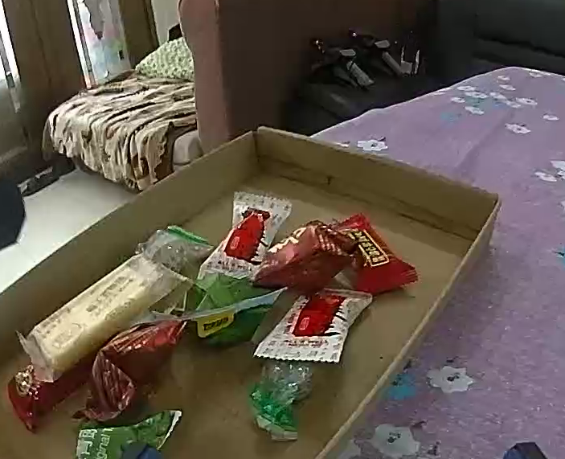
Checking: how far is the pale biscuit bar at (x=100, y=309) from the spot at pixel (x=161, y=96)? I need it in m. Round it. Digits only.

2.07

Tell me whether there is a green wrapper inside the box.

Yes, there is.

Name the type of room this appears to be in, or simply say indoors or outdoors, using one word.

Indoors

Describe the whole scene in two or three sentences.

A shallow cardboard box holding wrapped sweets and snacks in red, green, white and pale yellow packaging sits on a purple floral cloth. Behind it are a bed with a patterned cover and a green pillow, and some dark furniture with a few objects on it.

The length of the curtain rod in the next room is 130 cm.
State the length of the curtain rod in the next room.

The curtain rod in the next room is 130 cm long.

